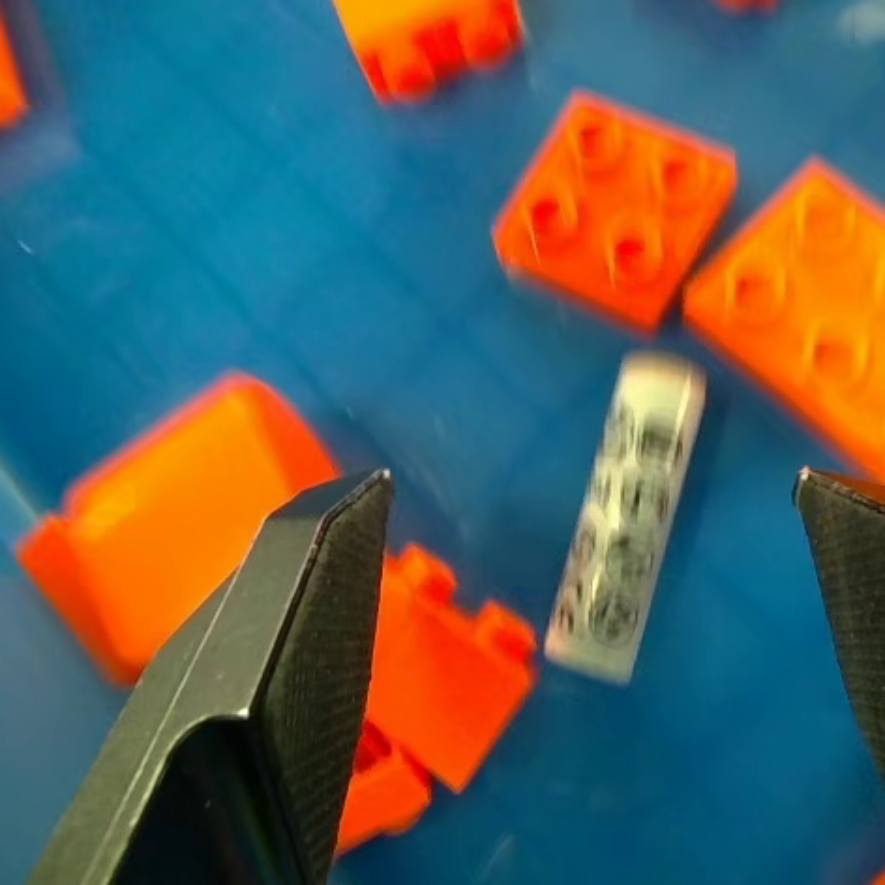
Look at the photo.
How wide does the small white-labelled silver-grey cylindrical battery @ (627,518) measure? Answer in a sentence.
It's about 1.4 cm across.
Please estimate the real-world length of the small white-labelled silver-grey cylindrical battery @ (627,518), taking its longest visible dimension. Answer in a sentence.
It's about 5.5 cm long.
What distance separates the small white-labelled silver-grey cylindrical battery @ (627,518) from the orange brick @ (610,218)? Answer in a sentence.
I'd say 5.1 cm.
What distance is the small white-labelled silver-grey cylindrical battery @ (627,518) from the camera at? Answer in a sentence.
The small white-labelled silver-grey cylindrical battery @ (627,518) sits about 11.5 cm away.
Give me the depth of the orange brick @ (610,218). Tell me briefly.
Around 12.6 cm.
